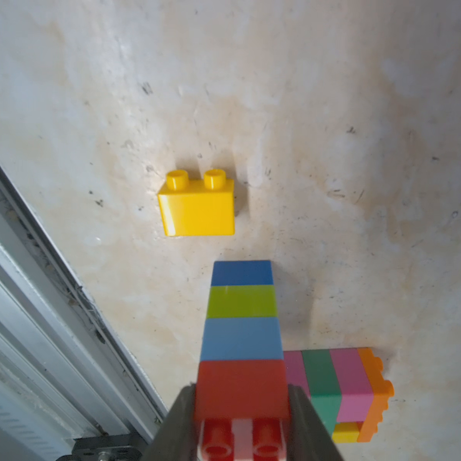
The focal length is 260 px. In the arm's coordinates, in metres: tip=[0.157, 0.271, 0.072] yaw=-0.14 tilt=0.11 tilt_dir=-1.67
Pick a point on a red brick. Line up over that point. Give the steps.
Red brick: pixel (242, 383)
Spot straight below the gripper: (246, 392)
Error right in the picture ≈ -0.001 m
Error up in the picture ≈ 0.010 m
Picture right, in the arm's axes = (cos(yaw), sin(yaw)) = (cos(-0.14), sin(-0.14)) = (0.990, -0.140)
Picture up, in the arm's axes = (-sin(yaw), cos(yaw)) = (0.140, 0.990)
Move = error right × picture right + error up × picture up = -0.001 × (0.990, -0.140) + 0.010 × (0.140, 0.990) = (0.000, 0.010) m
Target = tip + move = (0.157, 0.271) + (0.000, 0.010) = (0.157, 0.281) m
Length of the move = √(0.000² + 0.010²) = 0.010 m
Lined up to begin with (within 0.02 m)? 0.010 < 0.02, so yes
